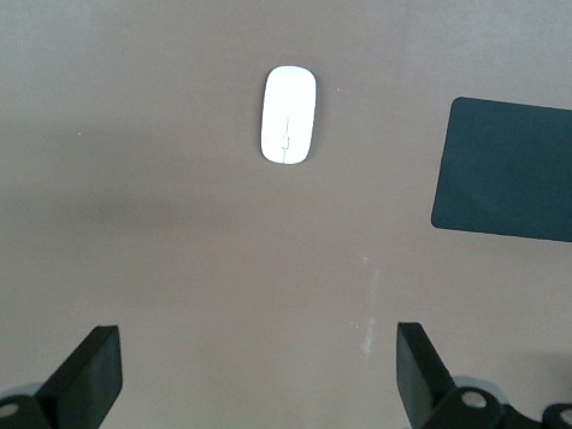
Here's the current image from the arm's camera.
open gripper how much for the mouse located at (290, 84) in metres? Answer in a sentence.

The real-world width of the mouse located at (290, 84) is close to 0.057m.

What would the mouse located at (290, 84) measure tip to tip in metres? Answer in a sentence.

Measured along its longest side, the mouse located at (290, 84) is about 0.114m.

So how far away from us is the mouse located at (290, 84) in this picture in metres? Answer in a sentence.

The photo places the mouse located at (290, 84) at a depth of 0.527m.

